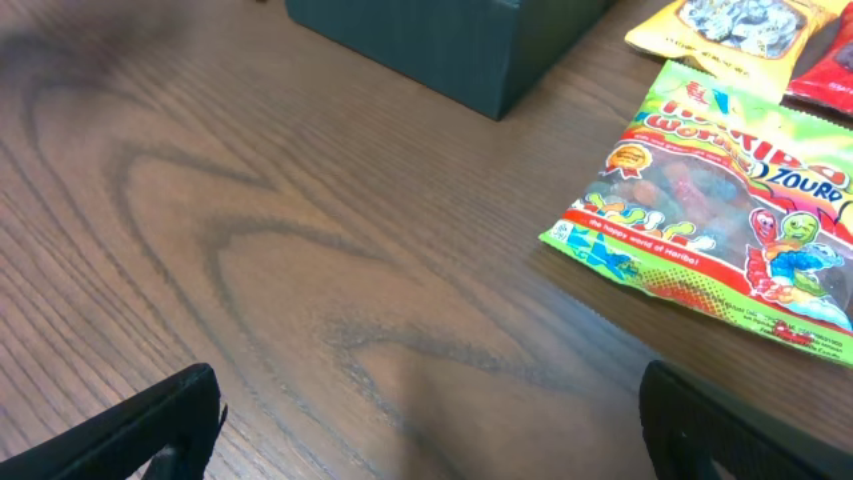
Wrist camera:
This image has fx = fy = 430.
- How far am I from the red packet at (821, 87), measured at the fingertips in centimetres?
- around 35.1 centimeters
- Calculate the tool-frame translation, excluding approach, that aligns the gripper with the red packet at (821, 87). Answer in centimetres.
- right by 26.2 centimeters / up by 4.4 centimeters
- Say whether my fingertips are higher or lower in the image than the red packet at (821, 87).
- lower
